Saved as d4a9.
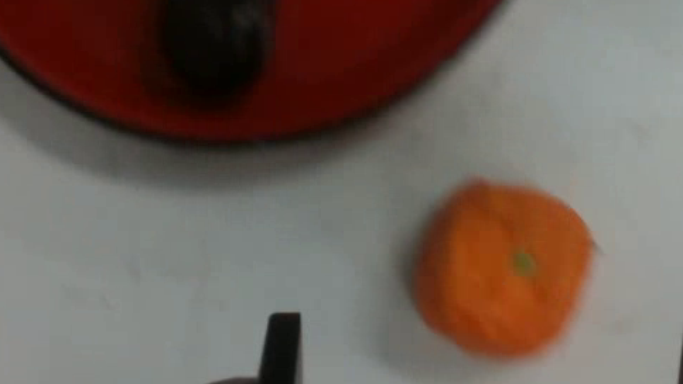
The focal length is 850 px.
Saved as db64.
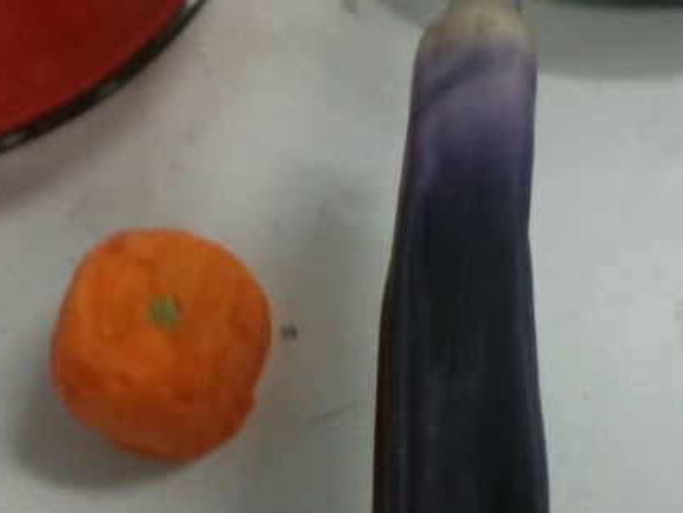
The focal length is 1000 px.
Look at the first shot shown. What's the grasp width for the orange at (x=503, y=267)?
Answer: about 5.5 centimetres
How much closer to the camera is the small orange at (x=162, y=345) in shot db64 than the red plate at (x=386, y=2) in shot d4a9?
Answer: 8.3 centimetres
